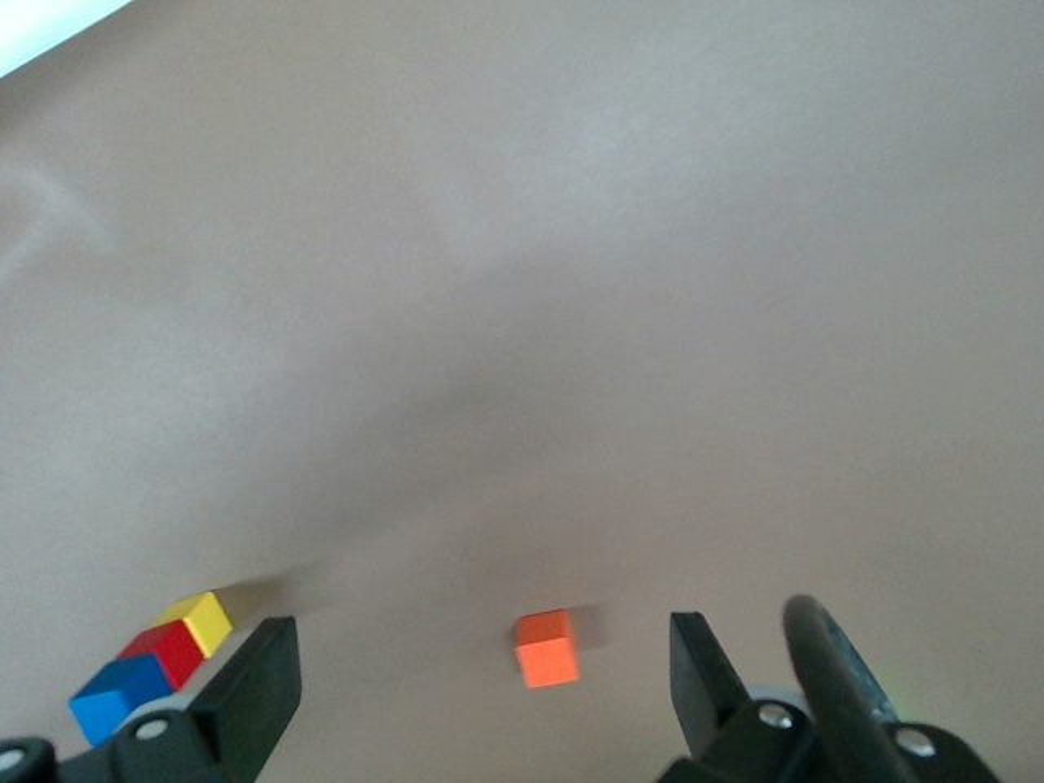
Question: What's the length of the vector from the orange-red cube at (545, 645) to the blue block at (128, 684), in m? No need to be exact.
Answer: 0.36 meters

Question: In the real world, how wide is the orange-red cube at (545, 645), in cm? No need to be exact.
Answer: 6 centimeters

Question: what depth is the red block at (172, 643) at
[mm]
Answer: 587 millimeters

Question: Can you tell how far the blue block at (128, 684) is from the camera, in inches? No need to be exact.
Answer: 21 inches

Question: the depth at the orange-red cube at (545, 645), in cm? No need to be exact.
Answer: 60 centimeters

